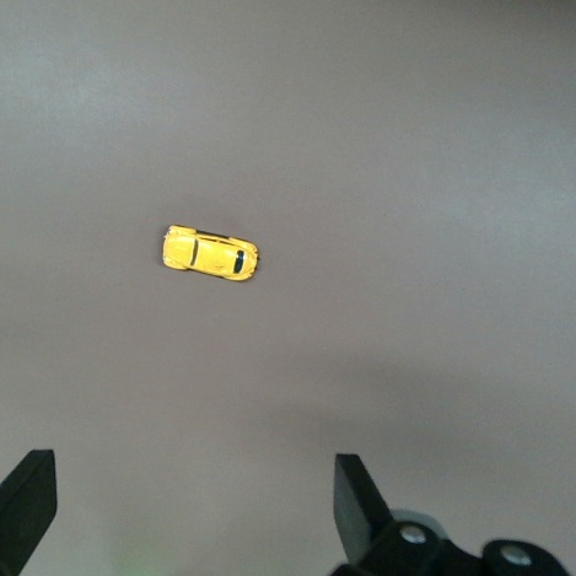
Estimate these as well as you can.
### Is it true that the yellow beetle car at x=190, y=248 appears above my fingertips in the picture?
yes

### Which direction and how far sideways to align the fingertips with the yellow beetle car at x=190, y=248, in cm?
left: 2.9

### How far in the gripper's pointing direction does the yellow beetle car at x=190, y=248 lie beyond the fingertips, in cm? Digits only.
36.9

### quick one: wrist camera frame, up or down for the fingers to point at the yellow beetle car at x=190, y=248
up

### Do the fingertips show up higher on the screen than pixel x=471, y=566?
yes

